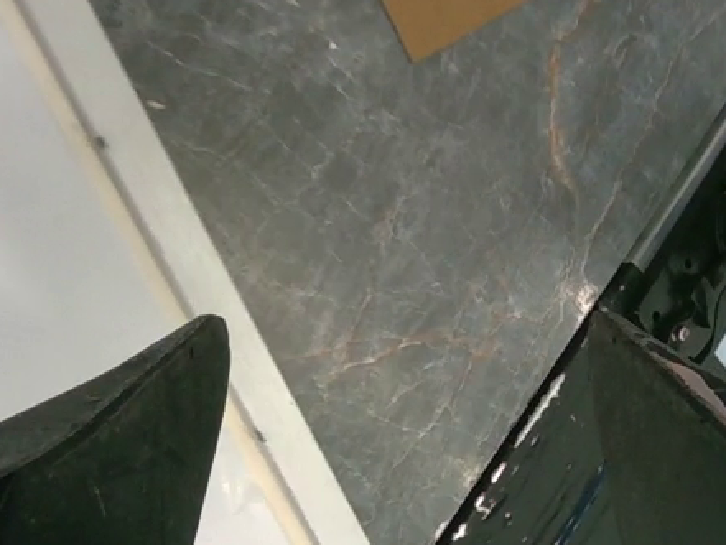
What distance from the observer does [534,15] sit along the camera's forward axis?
351mm

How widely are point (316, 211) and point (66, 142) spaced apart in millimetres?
102

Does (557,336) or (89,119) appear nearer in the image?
(89,119)

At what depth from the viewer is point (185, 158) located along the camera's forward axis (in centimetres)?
27.8

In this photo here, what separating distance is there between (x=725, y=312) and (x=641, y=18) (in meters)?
0.180

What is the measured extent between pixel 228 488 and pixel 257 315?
0.067 meters

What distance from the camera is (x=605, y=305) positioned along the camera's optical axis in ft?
1.249

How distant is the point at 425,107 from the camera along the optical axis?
0.325m

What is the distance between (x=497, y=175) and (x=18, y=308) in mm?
215

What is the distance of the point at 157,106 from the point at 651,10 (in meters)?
0.284

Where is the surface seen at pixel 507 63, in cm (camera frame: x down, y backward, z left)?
(-10.4, -34.5, -7.2)

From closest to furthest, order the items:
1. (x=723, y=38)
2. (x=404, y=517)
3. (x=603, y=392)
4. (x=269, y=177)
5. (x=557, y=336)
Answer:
(x=603, y=392)
(x=269, y=177)
(x=404, y=517)
(x=557, y=336)
(x=723, y=38)

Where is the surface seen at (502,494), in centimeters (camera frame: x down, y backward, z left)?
(11.0, -35.3, -7.0)

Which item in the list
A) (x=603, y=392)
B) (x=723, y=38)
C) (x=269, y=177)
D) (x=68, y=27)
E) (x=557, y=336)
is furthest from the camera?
(x=723, y=38)

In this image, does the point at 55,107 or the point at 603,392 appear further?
the point at 55,107

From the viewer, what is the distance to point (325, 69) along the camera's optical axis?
0.989 ft

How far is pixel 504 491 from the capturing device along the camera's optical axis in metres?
0.353

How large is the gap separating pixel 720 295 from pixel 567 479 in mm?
146

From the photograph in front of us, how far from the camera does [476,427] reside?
0.345m

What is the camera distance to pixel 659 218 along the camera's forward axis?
0.398 m

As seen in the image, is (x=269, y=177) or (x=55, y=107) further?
(x=269, y=177)

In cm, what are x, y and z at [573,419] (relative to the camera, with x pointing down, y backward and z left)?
(7.7, -37.2, -11.2)

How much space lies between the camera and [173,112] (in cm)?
27.5
